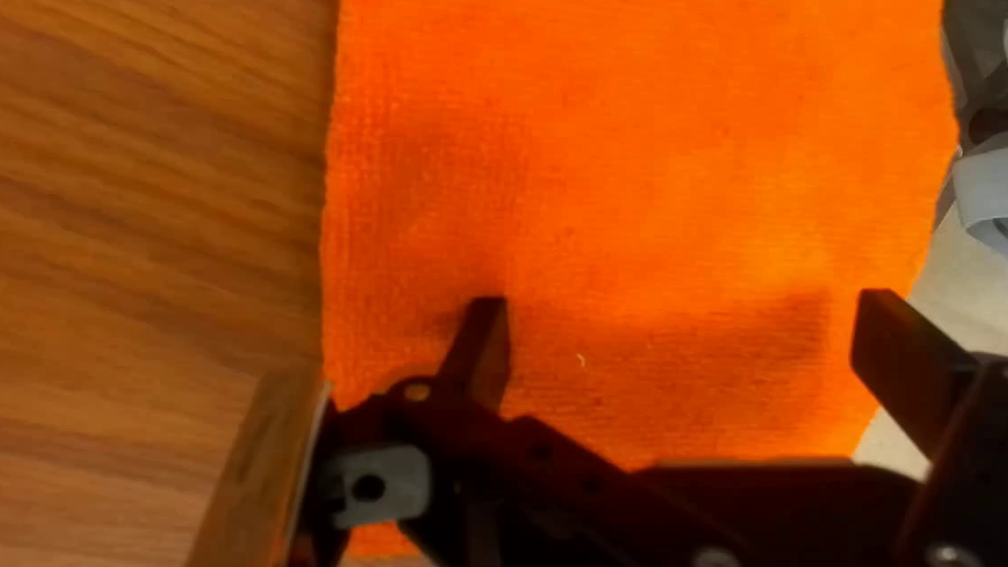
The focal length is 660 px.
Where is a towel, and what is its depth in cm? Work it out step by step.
Location: (633, 145)
Opposite edges: (326, 184), (933, 203)
Apparent size = sqrt((933 - 326)^2 + (203 - 184)^2) = 607 px
True size ≈ 16.1 cm
Depth = focal length * true size / apparent size = 660 * 16.1 / 607 = 17.5 cm
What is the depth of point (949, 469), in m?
0.09
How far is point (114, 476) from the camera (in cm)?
16.0
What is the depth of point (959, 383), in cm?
12.5
